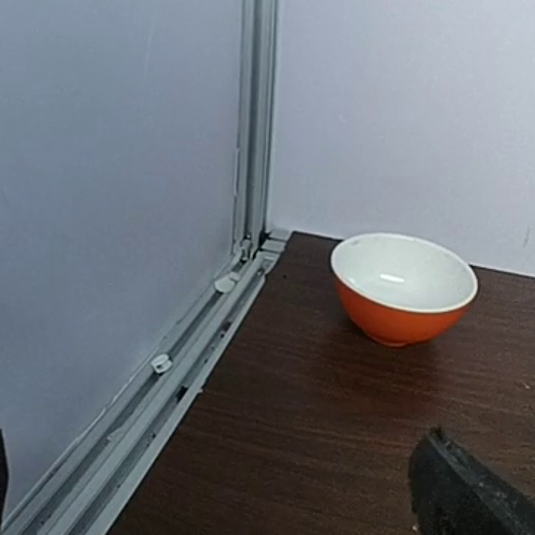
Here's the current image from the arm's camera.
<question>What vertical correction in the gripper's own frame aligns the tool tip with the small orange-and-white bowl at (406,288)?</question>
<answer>down by 5.2 in</answer>
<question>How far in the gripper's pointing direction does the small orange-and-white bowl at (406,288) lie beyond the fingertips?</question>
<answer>10.4 in</answer>
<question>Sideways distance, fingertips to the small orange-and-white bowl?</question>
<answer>right by 6.5 in</answer>
